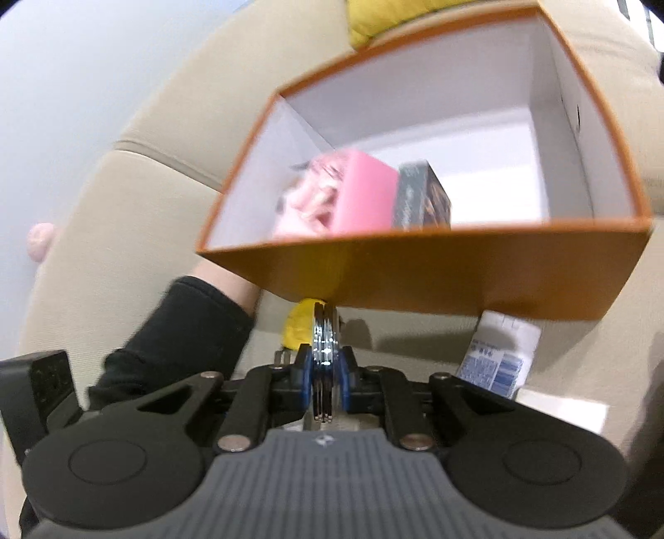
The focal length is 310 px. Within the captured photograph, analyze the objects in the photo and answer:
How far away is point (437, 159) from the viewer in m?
0.260

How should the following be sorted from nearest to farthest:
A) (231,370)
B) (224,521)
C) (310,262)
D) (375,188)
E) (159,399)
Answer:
(224,521) → (159,399) → (310,262) → (375,188) → (231,370)

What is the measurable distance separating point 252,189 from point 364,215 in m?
0.123

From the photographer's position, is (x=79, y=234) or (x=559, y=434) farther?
(x=79, y=234)

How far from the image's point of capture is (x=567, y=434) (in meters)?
0.047

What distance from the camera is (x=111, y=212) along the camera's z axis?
0.343 metres

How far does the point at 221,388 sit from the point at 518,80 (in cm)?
30.2

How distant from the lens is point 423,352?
0.212m

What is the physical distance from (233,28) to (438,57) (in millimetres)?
477

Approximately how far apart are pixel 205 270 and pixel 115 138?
11.95 inches

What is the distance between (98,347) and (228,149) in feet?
1.091

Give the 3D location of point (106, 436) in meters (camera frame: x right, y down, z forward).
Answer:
(-0.047, 0.033, 0.048)

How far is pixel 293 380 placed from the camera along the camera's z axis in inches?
3.80

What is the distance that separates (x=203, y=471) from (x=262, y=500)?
14 mm

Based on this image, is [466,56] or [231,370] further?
[231,370]

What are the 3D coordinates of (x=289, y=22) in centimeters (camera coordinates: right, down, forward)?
(-7.7, -54.5, 47.9)

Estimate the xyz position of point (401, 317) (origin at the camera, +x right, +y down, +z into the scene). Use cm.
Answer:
(5.7, 2.7, 23.4)

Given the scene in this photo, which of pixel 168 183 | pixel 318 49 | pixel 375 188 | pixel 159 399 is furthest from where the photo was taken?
pixel 318 49

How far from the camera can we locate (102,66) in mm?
413

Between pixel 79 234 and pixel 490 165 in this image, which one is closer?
pixel 490 165

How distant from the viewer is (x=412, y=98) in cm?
25.5

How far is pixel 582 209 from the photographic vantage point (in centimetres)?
15.8

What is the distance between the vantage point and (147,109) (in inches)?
14.88
